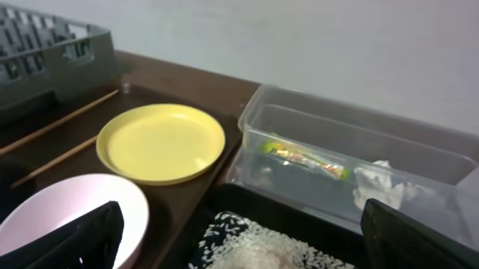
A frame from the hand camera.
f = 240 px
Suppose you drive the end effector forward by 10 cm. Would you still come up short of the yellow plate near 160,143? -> yep
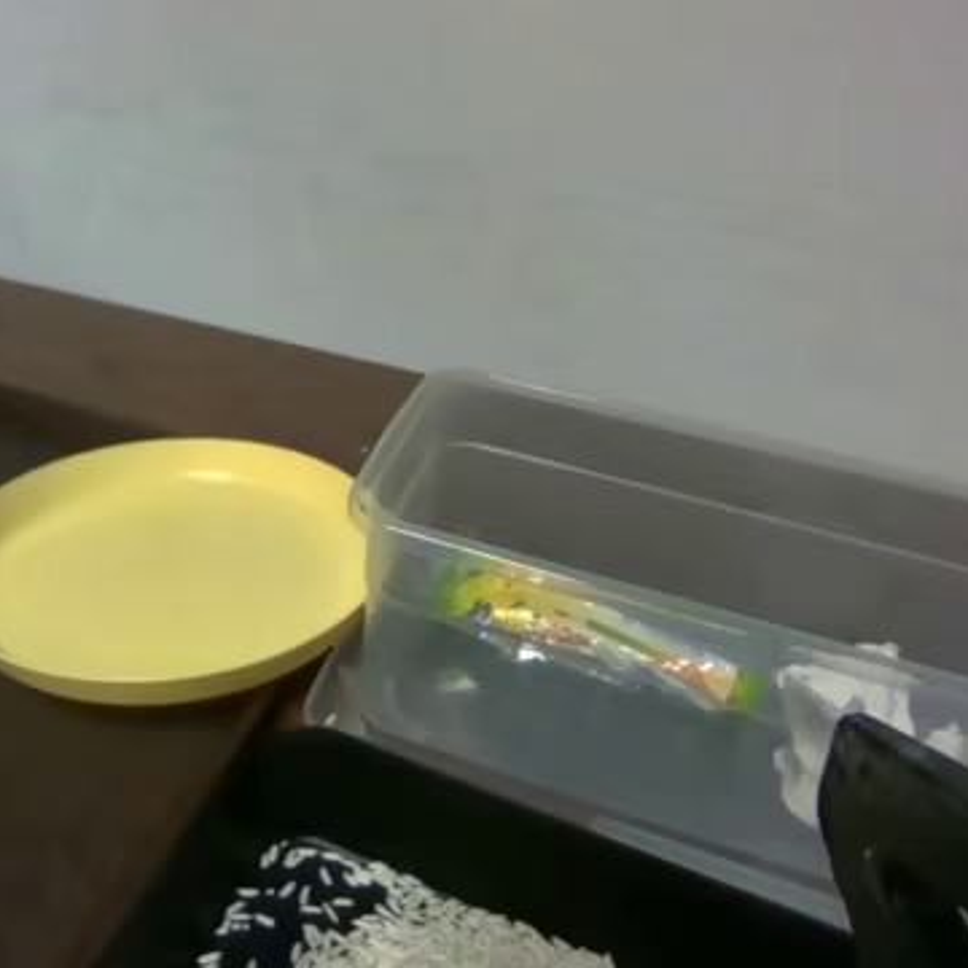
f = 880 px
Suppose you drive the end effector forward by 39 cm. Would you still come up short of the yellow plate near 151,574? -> nope
